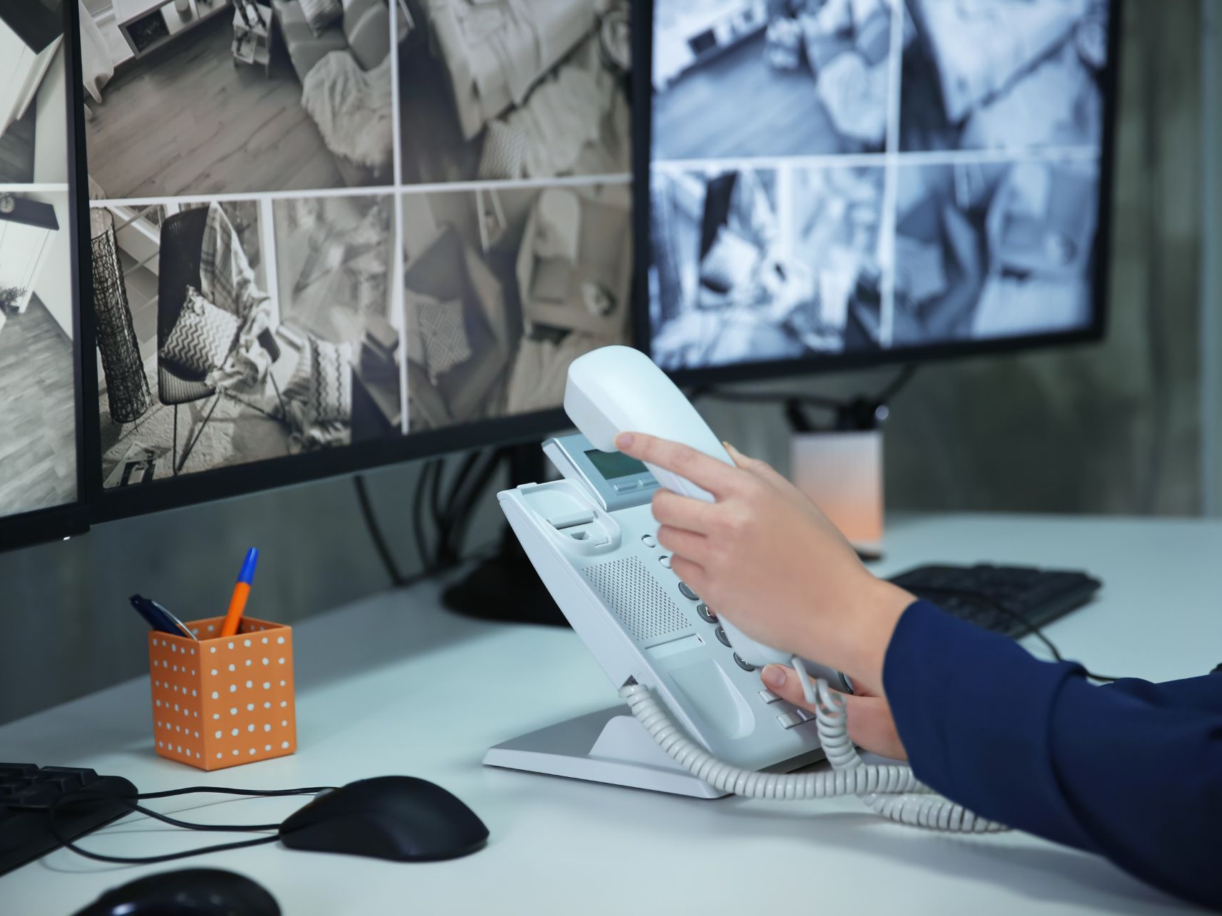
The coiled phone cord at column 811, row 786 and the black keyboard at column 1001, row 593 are 46.1 centimetres apart.
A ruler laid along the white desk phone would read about 24.3 centimetres.
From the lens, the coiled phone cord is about 101.1 centimetres away.
